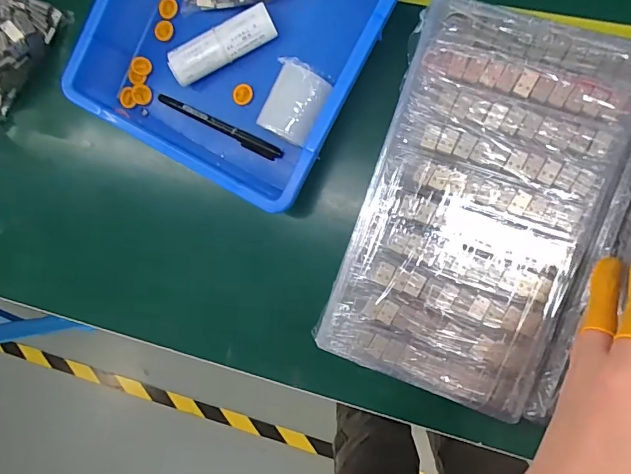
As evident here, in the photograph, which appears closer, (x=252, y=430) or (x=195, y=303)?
(x=195, y=303)

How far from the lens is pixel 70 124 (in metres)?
0.51

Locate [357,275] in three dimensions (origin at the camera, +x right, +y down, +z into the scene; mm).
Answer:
(34, 31, 358)

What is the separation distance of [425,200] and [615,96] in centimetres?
15.1

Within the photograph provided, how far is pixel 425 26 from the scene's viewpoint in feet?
1.14

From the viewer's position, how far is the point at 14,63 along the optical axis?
1.487 feet

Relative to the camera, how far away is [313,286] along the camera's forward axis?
484 millimetres

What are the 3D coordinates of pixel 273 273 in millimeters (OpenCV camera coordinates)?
(-45, 40, 482)

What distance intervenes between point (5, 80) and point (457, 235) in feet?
1.53

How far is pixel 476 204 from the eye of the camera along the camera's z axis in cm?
34.2

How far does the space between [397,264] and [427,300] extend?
0.120ft

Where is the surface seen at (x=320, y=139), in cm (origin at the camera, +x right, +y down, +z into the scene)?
(0.4, -8.3, 38.3)

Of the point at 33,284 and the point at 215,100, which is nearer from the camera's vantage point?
the point at 215,100

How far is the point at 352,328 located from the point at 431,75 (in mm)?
206

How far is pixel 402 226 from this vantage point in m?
0.35

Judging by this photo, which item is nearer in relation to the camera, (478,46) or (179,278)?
(478,46)

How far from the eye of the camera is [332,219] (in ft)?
1.59

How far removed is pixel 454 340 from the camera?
0.35 metres

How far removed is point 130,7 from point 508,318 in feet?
1.42

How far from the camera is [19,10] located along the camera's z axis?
1.448 feet

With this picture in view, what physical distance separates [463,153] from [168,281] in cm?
35.5

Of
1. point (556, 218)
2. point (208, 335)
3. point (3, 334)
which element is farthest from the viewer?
point (3, 334)

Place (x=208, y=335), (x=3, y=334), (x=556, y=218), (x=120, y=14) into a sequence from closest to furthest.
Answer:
(x=556, y=218)
(x=120, y=14)
(x=208, y=335)
(x=3, y=334)
